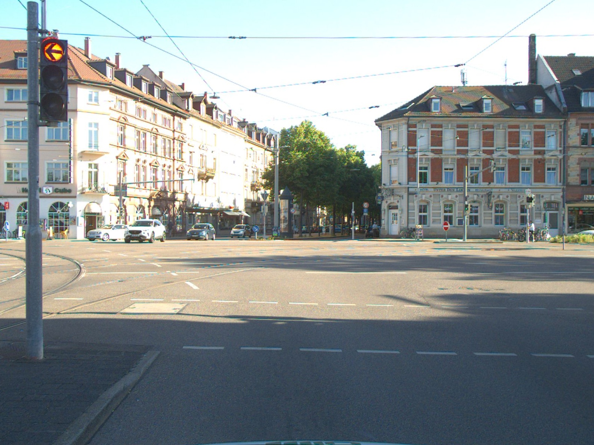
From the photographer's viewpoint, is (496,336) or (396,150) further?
(396,150)

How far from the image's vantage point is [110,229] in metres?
50.4

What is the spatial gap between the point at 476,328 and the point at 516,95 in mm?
58272

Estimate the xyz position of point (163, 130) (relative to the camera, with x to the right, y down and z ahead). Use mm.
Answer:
(-15808, -10320, 70284)

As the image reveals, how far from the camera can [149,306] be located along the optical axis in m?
9.88

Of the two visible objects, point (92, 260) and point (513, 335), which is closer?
point (513, 335)

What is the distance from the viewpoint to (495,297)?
40.1 ft

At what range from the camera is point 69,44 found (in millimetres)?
6059

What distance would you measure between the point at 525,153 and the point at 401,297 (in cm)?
5151

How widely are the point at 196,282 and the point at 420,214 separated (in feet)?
155

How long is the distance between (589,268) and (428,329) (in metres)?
12.7

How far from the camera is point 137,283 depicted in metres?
13.1

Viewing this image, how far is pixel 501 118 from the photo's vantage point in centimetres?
5824

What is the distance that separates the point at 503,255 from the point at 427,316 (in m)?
16.6

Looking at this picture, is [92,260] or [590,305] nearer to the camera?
[590,305]

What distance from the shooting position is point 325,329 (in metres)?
8.28

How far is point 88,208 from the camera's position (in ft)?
186

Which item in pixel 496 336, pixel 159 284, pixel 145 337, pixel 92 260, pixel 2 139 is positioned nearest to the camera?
pixel 145 337

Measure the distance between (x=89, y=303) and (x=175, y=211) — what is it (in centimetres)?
6412

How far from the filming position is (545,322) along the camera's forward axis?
9.37 metres

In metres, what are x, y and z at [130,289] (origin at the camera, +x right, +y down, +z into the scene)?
(-3.37, 1.30, 12.05)

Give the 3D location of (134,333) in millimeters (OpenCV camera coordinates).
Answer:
(-2073, 1354, 7595)

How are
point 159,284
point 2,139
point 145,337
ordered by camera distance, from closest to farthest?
1. point 145,337
2. point 159,284
3. point 2,139
